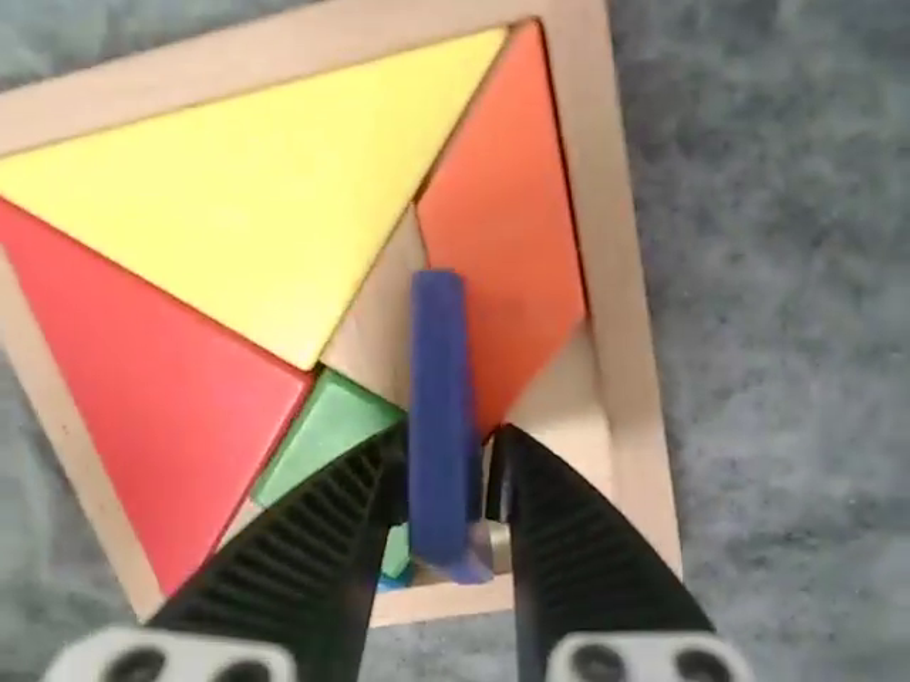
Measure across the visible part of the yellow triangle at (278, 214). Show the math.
Physical size ≈ 4.8 cm
Edges: (247, 93), (317, 359)
Size in pixels = √((317 − 247)² + (359 − 93)²) = 275 px
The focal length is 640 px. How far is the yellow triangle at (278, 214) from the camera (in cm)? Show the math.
Distance = focal length × physical size ÷ size in pixels = 640 × 4.8 ÷ 275 = 11.2 cm
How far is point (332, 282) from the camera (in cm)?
11.7
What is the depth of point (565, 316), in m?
0.115
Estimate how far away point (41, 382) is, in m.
0.133
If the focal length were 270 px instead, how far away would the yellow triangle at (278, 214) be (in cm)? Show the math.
Distance = focal length × physical size ÷ size in pixels = 270 × 4.8 ÷ 275 = 4.7 cm
